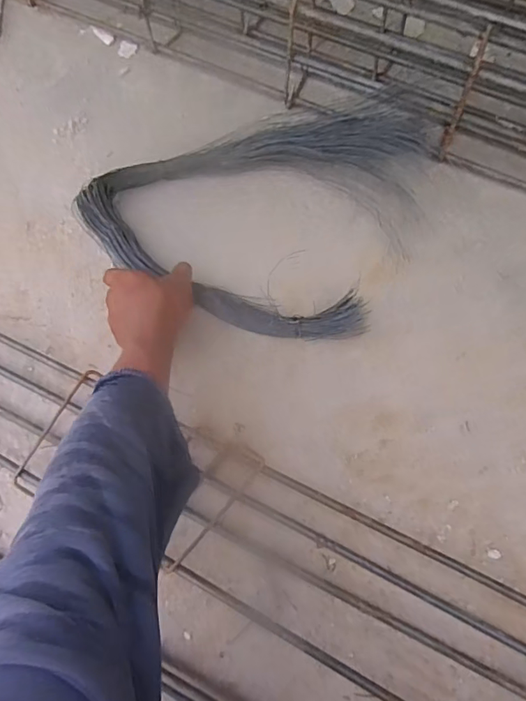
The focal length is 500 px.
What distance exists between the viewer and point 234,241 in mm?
671

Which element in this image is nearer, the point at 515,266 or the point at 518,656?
the point at 518,656

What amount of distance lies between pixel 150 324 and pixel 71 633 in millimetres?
291

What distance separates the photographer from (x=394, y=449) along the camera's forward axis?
22.00 inches

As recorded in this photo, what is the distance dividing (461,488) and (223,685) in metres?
0.311

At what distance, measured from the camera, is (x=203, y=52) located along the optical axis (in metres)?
0.791

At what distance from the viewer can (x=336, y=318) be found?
0.586 meters

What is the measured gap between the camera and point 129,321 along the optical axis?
1.679 feet

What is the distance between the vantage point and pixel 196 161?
26.43 inches

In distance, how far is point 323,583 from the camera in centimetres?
50.2

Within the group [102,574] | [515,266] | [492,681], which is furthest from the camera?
[515,266]

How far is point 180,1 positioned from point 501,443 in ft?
2.663

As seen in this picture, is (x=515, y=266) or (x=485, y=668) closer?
(x=485, y=668)

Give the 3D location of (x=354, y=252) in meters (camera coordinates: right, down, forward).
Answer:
(0.119, -0.127, 0.650)

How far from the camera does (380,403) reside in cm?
57.8

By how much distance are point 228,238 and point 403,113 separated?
0.941 ft

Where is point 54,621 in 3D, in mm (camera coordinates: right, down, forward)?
(-97, 126, 232)

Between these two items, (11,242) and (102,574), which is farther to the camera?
(11,242)

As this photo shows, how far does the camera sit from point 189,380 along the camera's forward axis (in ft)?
1.941

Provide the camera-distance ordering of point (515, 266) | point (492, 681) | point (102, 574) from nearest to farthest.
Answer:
point (102, 574)
point (492, 681)
point (515, 266)

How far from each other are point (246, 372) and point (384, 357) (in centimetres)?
16.7

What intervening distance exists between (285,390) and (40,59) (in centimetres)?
68.3

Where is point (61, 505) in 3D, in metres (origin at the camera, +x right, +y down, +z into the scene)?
(-0.118, 0.090, 0.292)
